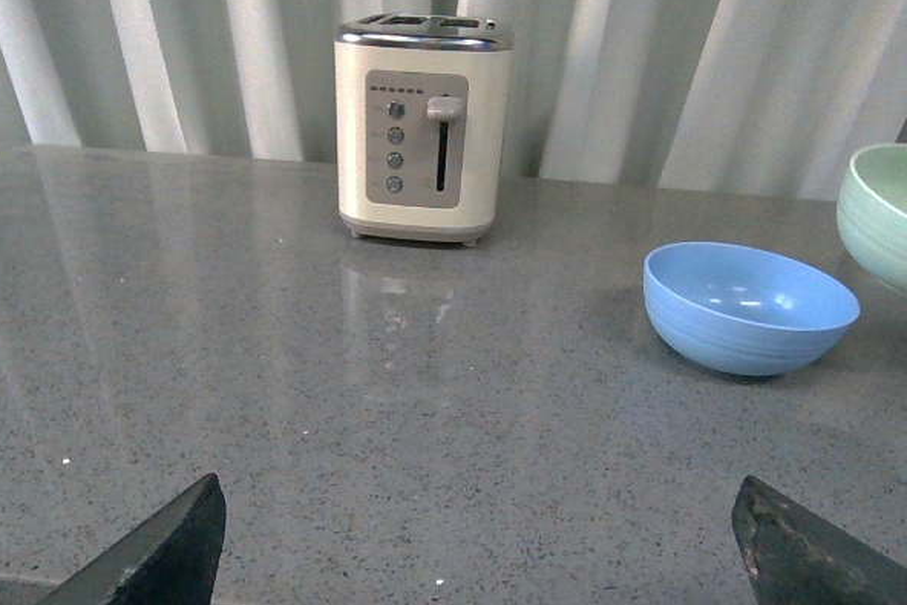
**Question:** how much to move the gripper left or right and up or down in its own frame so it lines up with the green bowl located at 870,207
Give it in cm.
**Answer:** 25.5 to the right / 2.5 down

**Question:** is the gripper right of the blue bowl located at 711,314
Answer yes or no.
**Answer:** no

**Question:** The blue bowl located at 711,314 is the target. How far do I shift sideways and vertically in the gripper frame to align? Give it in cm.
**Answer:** 16.7 to the right / 8.3 down

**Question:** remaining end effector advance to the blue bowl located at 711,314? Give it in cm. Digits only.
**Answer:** 25.1

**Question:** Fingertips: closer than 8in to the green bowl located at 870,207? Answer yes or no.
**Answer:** no

